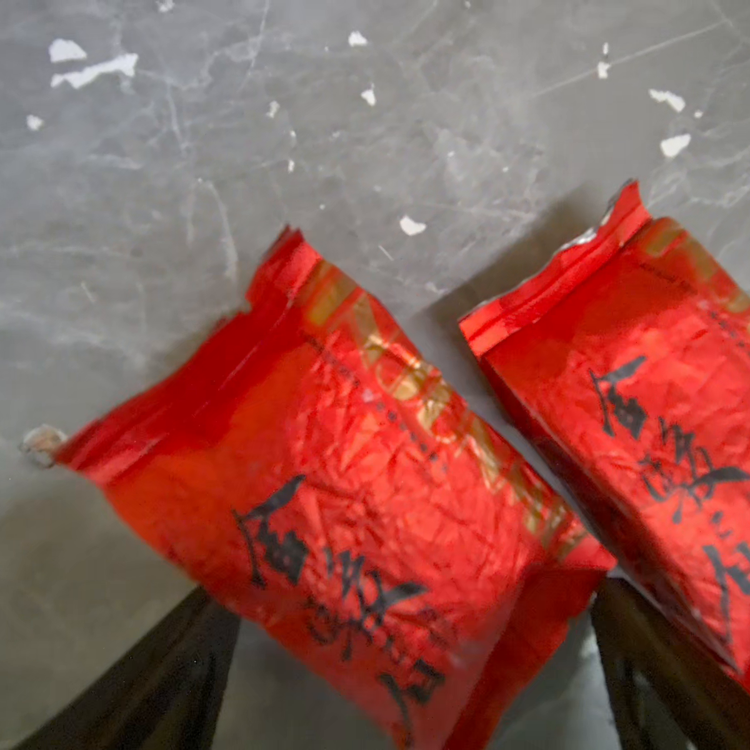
Prompt: Would you say the red tea bag @ 303,467 is less than 28 mm from the gripper's fingertips?
Response: no

